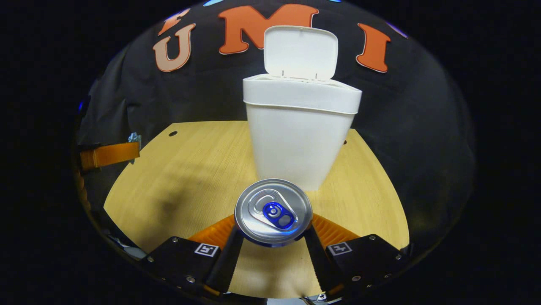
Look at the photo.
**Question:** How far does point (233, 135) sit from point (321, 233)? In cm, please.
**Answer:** 46cm

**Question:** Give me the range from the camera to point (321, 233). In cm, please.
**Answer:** 9cm

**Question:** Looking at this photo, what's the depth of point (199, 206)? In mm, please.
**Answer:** 249mm

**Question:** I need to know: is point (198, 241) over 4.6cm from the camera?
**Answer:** yes

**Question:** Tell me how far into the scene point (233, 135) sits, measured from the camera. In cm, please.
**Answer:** 48cm

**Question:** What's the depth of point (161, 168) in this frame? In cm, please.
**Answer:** 34cm

